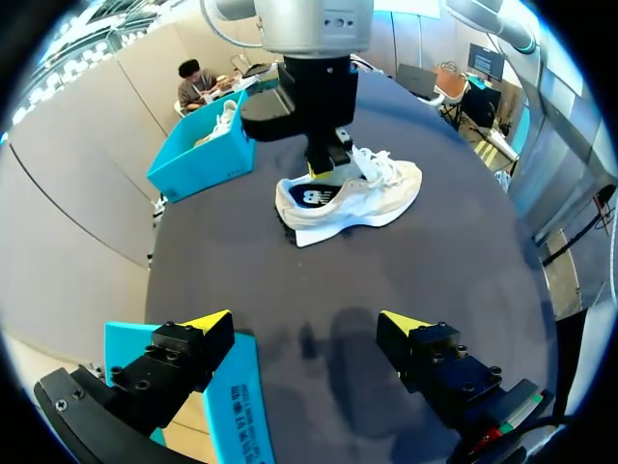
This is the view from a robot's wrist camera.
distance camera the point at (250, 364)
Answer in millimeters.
Around 267 mm.

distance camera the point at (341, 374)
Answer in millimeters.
Around 259 mm.

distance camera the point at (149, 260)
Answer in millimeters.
Around 1407 mm.

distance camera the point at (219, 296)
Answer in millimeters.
Around 365 mm.

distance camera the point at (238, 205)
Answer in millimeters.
Around 472 mm.

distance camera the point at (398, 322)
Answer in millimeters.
Around 82 mm.

